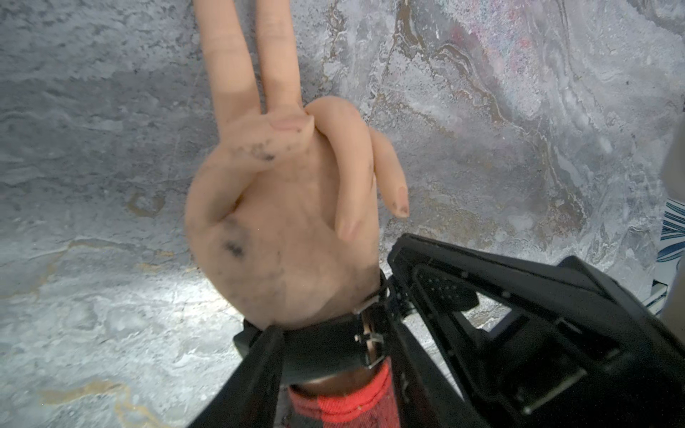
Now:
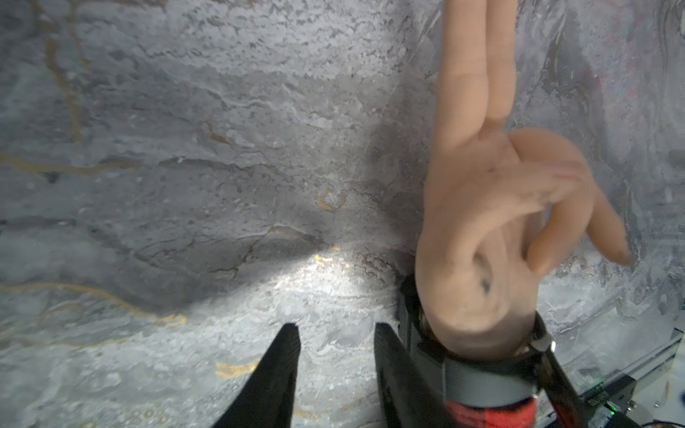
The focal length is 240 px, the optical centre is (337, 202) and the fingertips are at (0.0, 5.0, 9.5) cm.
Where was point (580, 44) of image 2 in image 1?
[439, 1]
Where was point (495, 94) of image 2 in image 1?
[269, 68]
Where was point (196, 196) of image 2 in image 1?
out of view
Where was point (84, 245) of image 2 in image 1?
out of view
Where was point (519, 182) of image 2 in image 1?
[234, 139]
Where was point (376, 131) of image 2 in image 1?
[185, 125]
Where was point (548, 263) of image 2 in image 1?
[342, 224]
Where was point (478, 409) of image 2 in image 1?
[310, 396]
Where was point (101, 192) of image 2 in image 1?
out of view
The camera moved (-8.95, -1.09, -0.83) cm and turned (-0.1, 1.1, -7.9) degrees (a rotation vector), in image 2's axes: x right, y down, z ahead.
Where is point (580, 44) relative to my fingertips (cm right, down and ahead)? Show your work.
Same point in image 1: (439, 1)
Lens distortion: small
Corrected for the turn = (439, 1) rotated by (0.1, -1.1, 7.9) degrees = (460, 18)
Shift in x = 460 - 580 = -120 px
Pixels from centre = 460 - 337 = 123 px
Depth = (focal length * move right - pixels from centre * move ahead) / shift = (240 * (-8.95) - 123 * (-0.83)) / (-120) = (-2148 - (-102.09)) / (-120) = -2045.91 / (-120) = 17.0 cm
Right of the camera ~ 17.4 cm
Down from the camera ~ -10.5 cm
Offset = (right, down, depth) - fingertips = (17.4, -10.5, 17.0) - (0.0, 5.0, 9.5) = (17.4, -15.5, 7.5) cm
Would closing now pinch that exact spot? no
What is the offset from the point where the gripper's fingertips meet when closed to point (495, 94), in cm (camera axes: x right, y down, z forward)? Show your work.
Same point in image 1: (269, 68)
Lens distortion: small
Corrected for the turn = (269, 68) rotated by (0.1, -1.1, 7.9) degrees = (283, 58)
Shift in x = 283 - 495 = -212 px
Pixels from centre = 283 - 337 = -54 px
Depth = (focal length * move right - pixels from centre * move ahead) / shift = (240 * (-8.95) - (-54) * (-0.83)) / (-212) = (-2148 - 44.82) / (-212) = -2192.82 / (-212) = 10.3 cm
Right of the camera ~ 6.8 cm
Down from the camera ~ -4.3 cm
Offset = (right, down, depth) - fingertips = (6.8, -4.3, 10.3) - (0.0, 5.0, 9.5) = (6.8, -9.3, 0.8) cm
Would closing now pinch that exact spot? no
